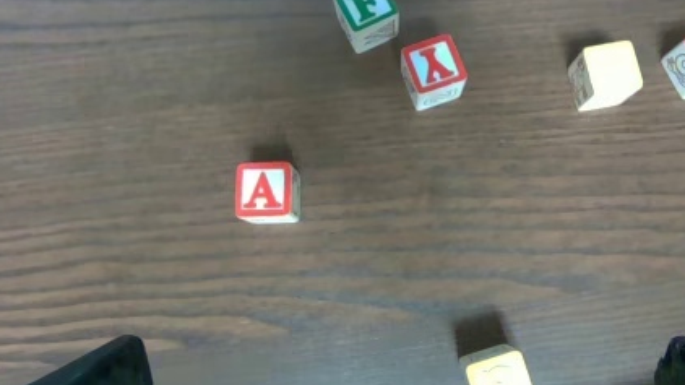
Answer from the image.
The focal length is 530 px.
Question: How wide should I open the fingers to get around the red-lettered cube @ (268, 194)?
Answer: about 3.4 cm

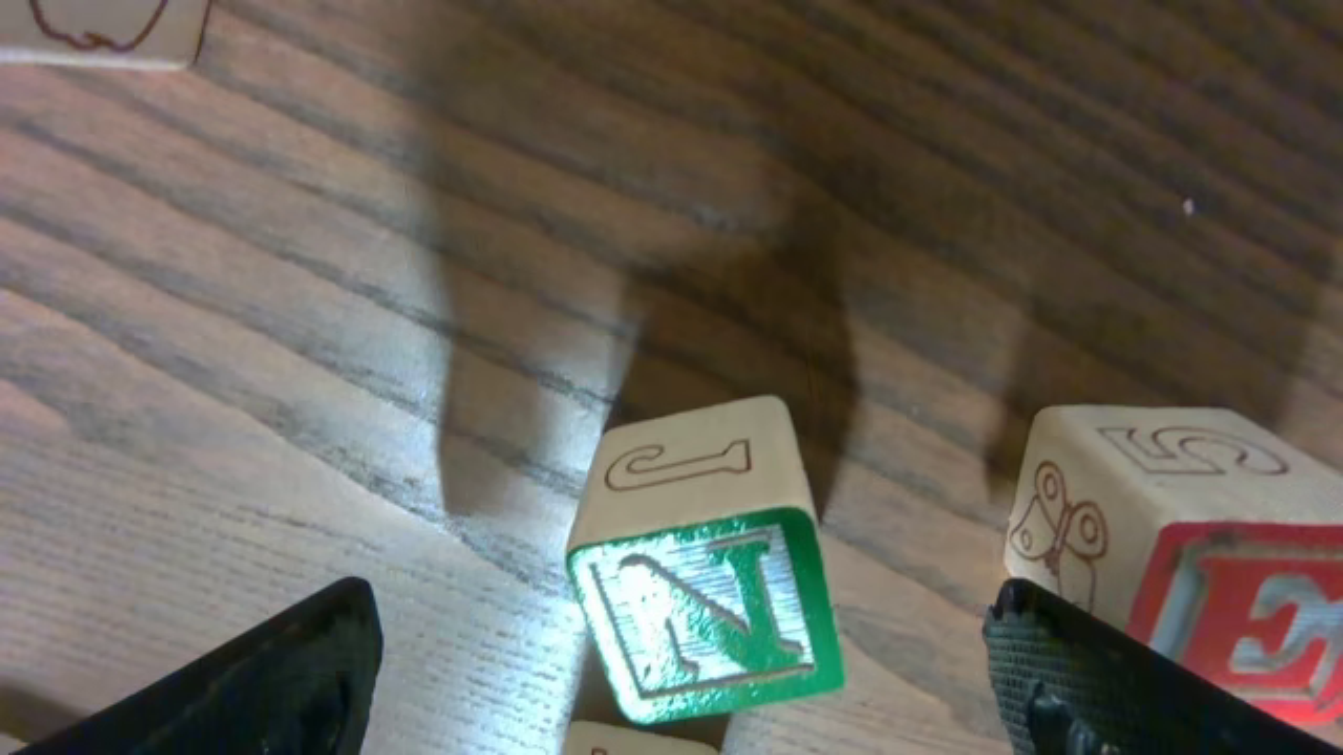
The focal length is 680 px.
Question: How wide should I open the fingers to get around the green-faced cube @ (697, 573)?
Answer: about 2.9 cm

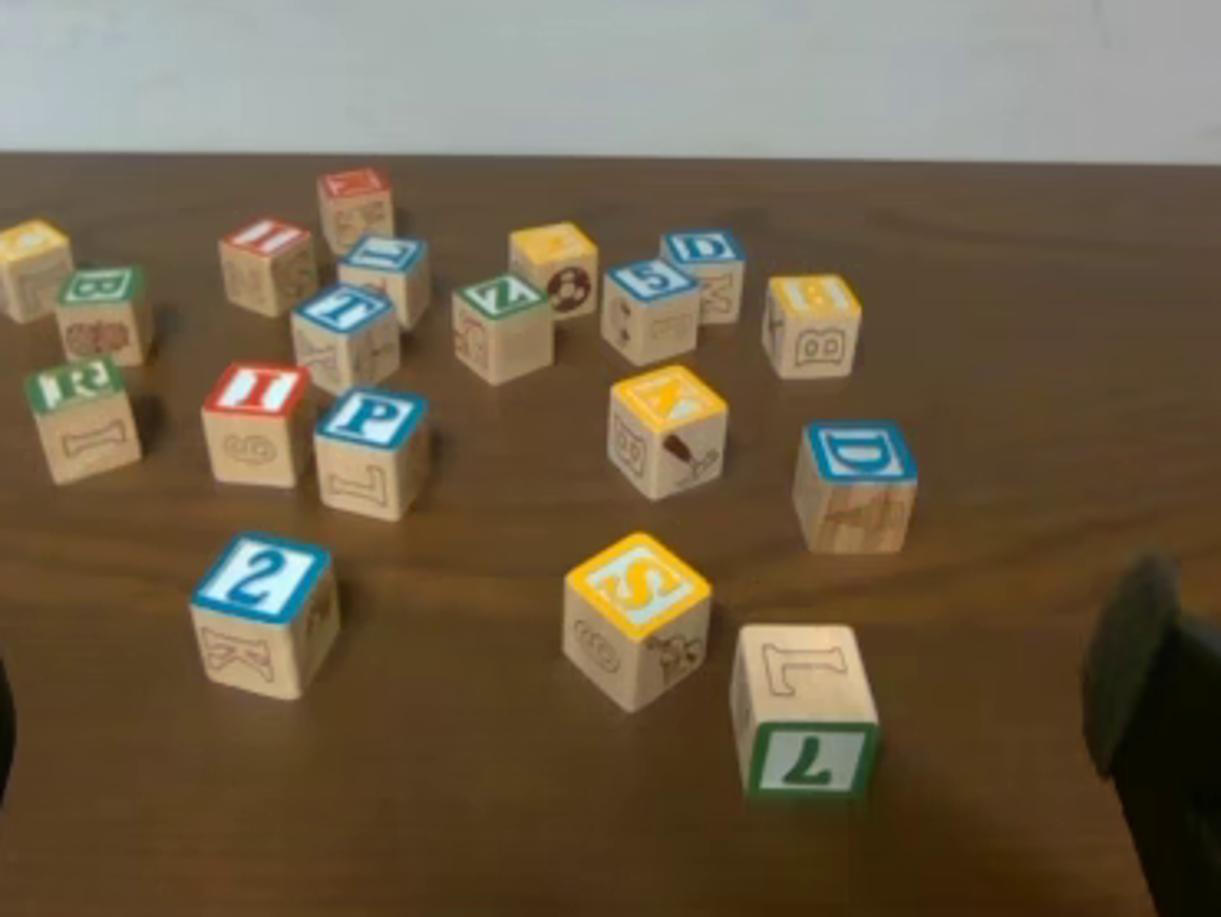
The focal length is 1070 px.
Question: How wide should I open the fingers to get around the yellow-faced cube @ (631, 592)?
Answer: about 4.1 cm

